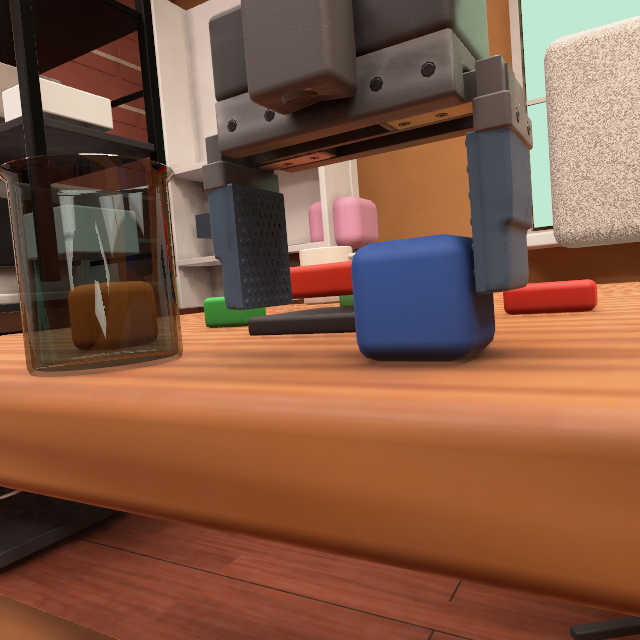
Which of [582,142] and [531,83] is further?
[531,83]

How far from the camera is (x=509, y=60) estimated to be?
2589mm

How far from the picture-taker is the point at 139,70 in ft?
10.774

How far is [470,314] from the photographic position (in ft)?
0.581

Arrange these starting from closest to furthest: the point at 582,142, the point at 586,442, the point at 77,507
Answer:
1. the point at 586,442
2. the point at 582,142
3. the point at 77,507

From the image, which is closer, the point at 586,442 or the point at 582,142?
the point at 586,442

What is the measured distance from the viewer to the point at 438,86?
0.168 m

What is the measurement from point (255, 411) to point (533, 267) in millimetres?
2695

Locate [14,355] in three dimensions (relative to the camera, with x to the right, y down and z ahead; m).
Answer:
(-0.205, 0.024, 0.364)

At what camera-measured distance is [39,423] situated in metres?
0.201

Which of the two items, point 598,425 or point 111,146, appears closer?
point 598,425

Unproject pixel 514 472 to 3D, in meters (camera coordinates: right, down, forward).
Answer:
(0.041, 0.033, 0.116)

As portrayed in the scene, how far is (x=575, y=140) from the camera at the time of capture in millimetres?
1391

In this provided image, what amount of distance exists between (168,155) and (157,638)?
219.1 centimetres

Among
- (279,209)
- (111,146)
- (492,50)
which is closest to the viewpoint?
(279,209)

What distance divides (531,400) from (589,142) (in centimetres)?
148.3

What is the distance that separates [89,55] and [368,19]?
3.371m

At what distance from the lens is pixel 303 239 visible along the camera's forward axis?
2682 millimetres

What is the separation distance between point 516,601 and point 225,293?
4.897 feet

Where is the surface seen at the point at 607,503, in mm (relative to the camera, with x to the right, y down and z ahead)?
(57, 36, 107)

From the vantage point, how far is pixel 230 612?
145.6 centimetres

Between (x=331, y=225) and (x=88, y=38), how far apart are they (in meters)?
1.132

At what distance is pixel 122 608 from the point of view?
151.7 centimetres
